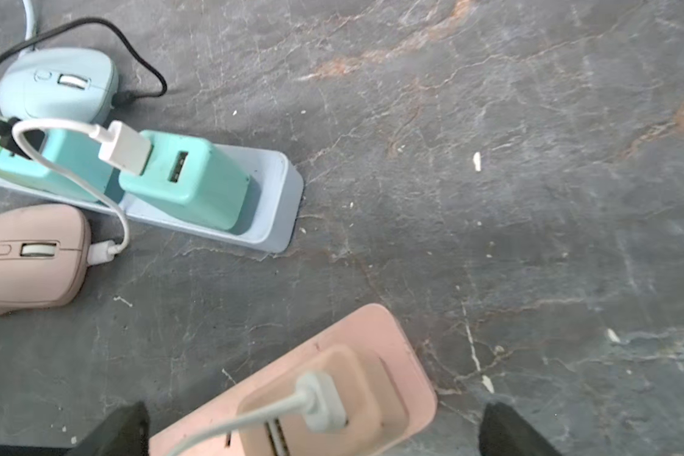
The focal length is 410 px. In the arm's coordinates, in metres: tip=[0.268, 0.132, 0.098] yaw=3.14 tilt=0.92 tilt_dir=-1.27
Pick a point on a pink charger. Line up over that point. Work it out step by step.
Pink charger: at (360, 417)
Going straight down, the gripper lands at: (328, 422)
Gap right in the image ~ 0.007 m
Gap up in the image ~ 0.001 m
Image right, in the arm's axes = (cos(yaw), sin(yaw)) = (cos(3.14), sin(3.14)) = (-1.000, 0.002)
Image up, in the arm's axes = (-sin(yaw), cos(yaw)) = (-0.002, -1.000)
Move = gap right * image right + gap up * image up = 0.007 * (-1.000, 0.002) + 0.001 * (-0.002, -1.000) = (-0.007, -0.001) m
Goal = tip + move = (0.268, 0.132) + (-0.007, -0.001) = (0.261, 0.131) m
Distance to move = sqrt((-0.007)**2 + (-0.001)**2) = 0.007 m
Lined up already (within 0.02 m)? 0.007 < 0.02, so yes
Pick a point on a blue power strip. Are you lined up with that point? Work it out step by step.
Blue power strip: at (272, 209)
Going straight down, the gripper lands at: (328, 422)
Gap right in the image ~ -0.045 m
Gap up in the image ~ 0.077 m
Image right, in the arm's axes = (cos(yaw), sin(yaw)) = (cos(3.14), sin(3.14)) = (-1.000, 0.002)
Image up, in the arm's axes = (-sin(yaw), cos(yaw)) = (-0.002, -1.000)
Move = gap right * image right + gap up * image up = -0.045 * (-1.000, 0.002) + 0.077 * (-0.002, -1.000) = (0.045, -0.077) m
Goal = tip + move = (0.268, 0.132) + (0.045, -0.077) = (0.313, 0.055) m
Distance to move = sqrt(0.045**2 + (-0.077)**2) = 0.089 m
Lined up (within 0.02 m)? 0.089 >= 0.02, so no
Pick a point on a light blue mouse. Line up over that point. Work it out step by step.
Light blue mouse: at (60, 81)
Going straight down, the gripper lands at: (328, 422)
Gap right in the image ~ -0.205 m
Gap up in the image ~ 0.181 m
Image right, in the arm's axes = (cos(yaw), sin(yaw)) = (cos(3.14), sin(3.14)) = (-1.000, 0.002)
Image up, in the arm's axes = (-sin(yaw), cos(yaw)) = (-0.002, -1.000)
Move = gap right * image right + gap up * image up = -0.205 * (-1.000, 0.002) + 0.181 * (-0.002, -1.000) = (0.205, -0.181) m
Goal = tip + move = (0.268, 0.132) + (0.205, -0.181) = (0.473, -0.049) m
Distance to move = sqrt(0.205**2 + (-0.181)**2) = 0.273 m
Lined up already (within 0.02 m)? 0.273 >= 0.02, so no
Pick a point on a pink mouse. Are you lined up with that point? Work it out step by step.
Pink mouse: at (17, 260)
Going straight down, the gripper lands at: (328, 422)
Gap right in the image ~ -0.204 m
Gap up in the image ~ 0.067 m
Image right, in the arm's axes = (cos(yaw), sin(yaw)) = (cos(3.14), sin(3.14)) = (-1.000, 0.002)
Image up, in the arm's axes = (-sin(yaw), cos(yaw)) = (-0.002, -1.000)
Move = gap right * image right + gap up * image up = -0.204 * (-1.000, 0.002) + 0.067 * (-0.002, -1.000) = (0.204, -0.067) m
Goal = tip + move = (0.268, 0.132) + (0.204, -0.067) = (0.472, 0.065) m
Distance to move = sqrt(0.204**2 + (-0.067)**2) = 0.215 m
Lined up (within 0.02 m)? 0.215 >= 0.02, so no
